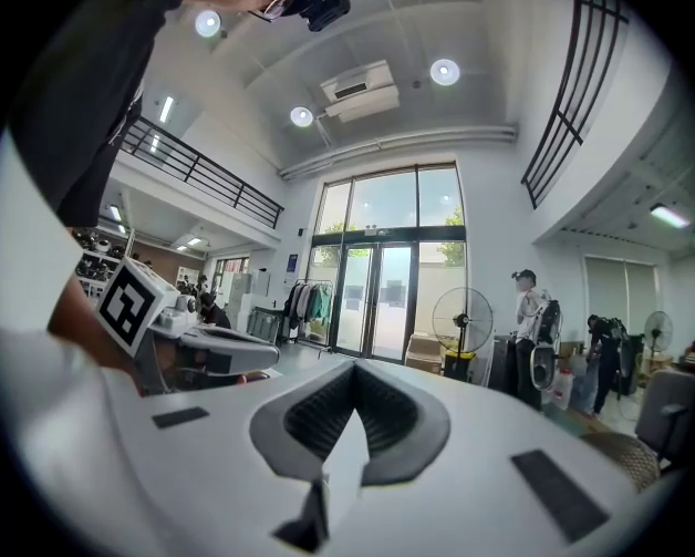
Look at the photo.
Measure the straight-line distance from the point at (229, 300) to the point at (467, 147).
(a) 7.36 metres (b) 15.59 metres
(a) 7.36 metres
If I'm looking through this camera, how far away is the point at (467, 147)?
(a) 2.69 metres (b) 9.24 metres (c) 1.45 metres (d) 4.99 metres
(a) 2.69 metres
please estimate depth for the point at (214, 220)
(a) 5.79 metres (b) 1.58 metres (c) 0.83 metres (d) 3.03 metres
(d) 3.03 metres
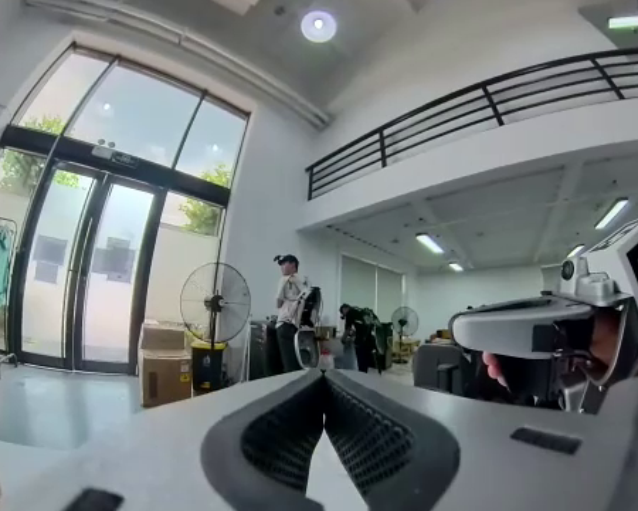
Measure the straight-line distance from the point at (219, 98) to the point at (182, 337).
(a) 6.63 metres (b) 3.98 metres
(b) 3.98 metres
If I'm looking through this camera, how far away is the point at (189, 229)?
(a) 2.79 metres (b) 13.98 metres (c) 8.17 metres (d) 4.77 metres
(a) 2.79 metres
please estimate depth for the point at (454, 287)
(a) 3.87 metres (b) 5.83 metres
(b) 5.83 metres
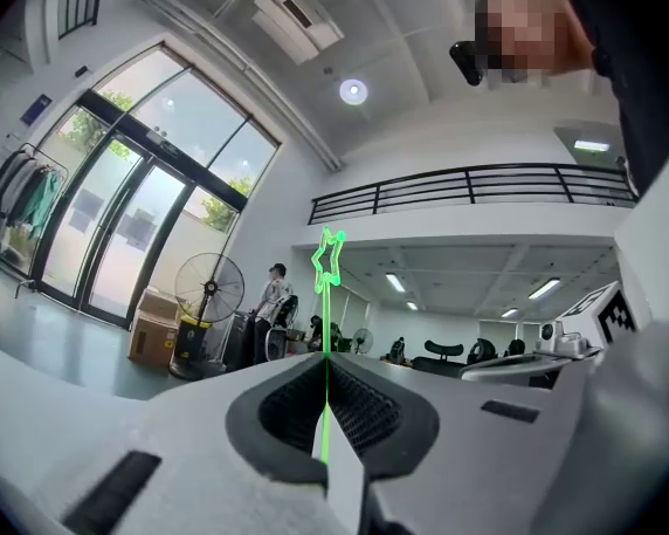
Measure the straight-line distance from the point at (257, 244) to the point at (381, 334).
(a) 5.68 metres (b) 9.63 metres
(a) 5.68 metres
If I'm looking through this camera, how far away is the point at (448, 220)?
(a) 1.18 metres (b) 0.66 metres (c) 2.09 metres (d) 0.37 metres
(c) 2.09 metres
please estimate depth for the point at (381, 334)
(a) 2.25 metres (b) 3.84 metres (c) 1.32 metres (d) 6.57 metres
(d) 6.57 metres
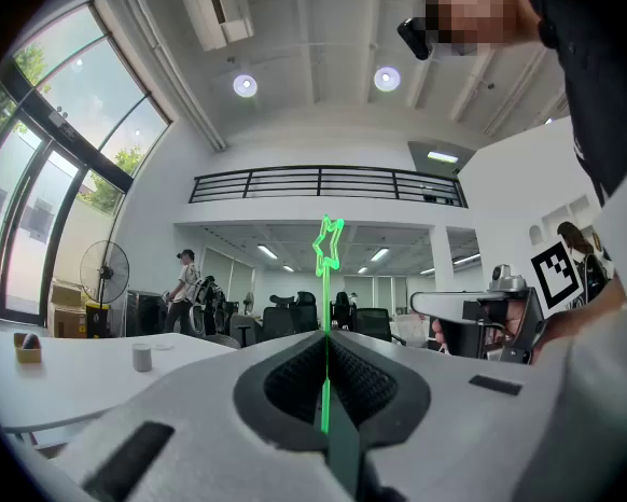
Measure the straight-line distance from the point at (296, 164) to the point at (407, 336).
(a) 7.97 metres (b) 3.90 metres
(b) 3.90 metres
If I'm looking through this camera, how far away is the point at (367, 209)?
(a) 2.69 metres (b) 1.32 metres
(a) 2.69 metres
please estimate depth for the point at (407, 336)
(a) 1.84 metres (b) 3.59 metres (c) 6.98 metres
(a) 1.84 metres
